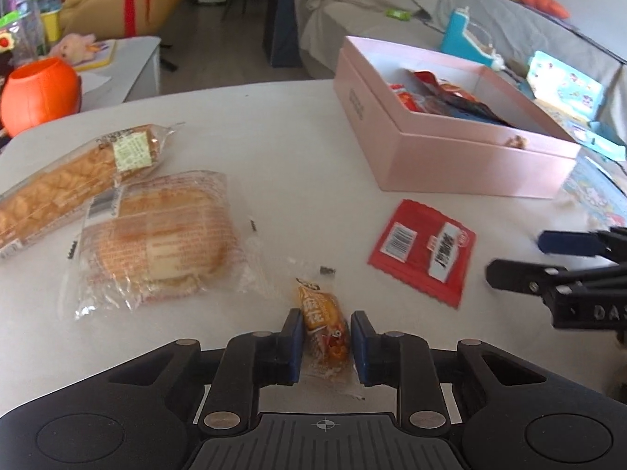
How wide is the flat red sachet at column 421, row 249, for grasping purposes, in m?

0.060m

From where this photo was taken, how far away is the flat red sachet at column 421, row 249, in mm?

214mm

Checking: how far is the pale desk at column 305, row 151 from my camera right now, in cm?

27.8cm

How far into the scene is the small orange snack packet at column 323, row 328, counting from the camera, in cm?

13.8cm

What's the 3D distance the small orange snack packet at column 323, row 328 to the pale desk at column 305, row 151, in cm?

17.6cm

